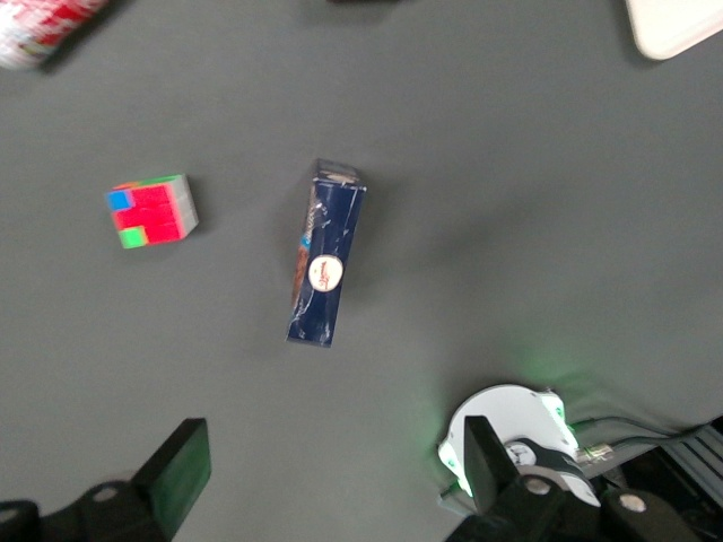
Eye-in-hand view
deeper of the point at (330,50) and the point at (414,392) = point at (414,392)
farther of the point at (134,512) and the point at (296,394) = point at (296,394)
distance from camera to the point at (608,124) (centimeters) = 49
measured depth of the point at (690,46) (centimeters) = 47
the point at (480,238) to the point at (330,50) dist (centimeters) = 27
